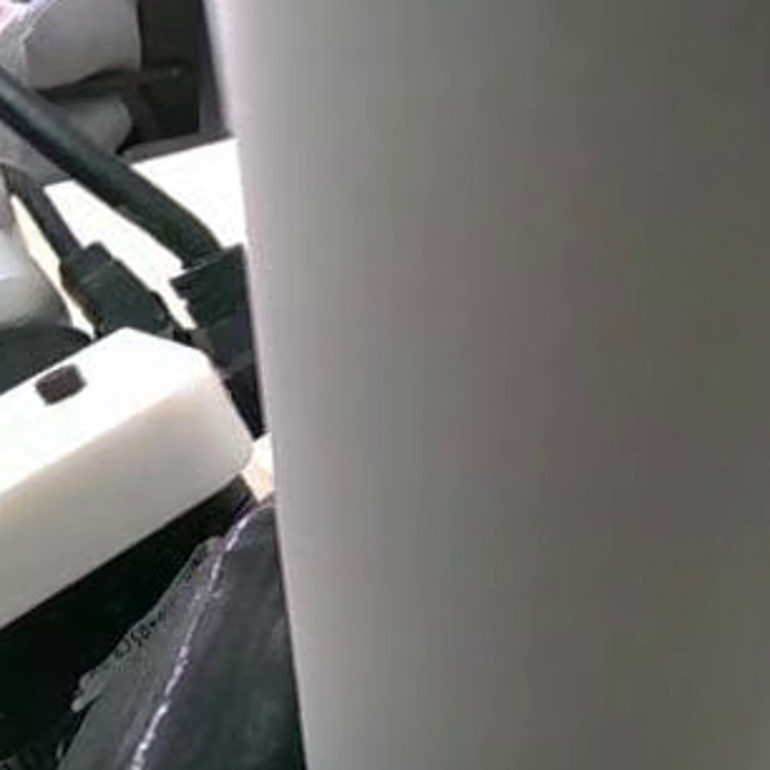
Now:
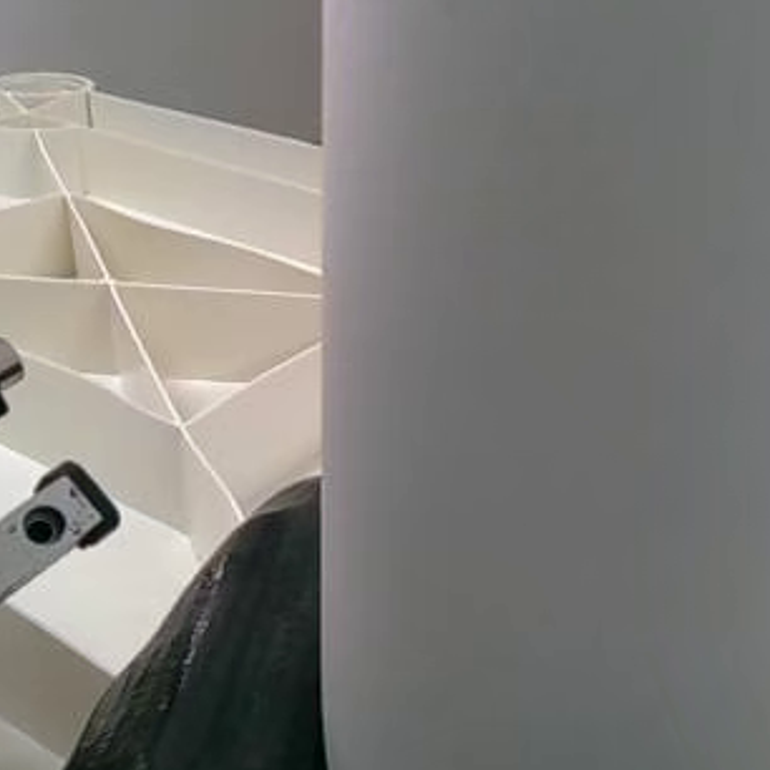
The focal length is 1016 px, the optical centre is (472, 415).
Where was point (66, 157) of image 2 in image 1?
hidden
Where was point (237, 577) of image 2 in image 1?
on the gripper
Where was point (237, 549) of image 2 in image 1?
on the gripper
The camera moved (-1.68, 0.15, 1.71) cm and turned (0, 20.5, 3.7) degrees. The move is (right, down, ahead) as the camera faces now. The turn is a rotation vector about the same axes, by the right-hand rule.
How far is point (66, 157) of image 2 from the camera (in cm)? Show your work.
In image 1: hidden, so can't triangulate
Depth by eye ≈ 48.8 cm
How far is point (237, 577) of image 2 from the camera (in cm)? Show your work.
In image 1: it moves with the camera, so can't triangulate
Depth by eye ≈ 6.8 cm
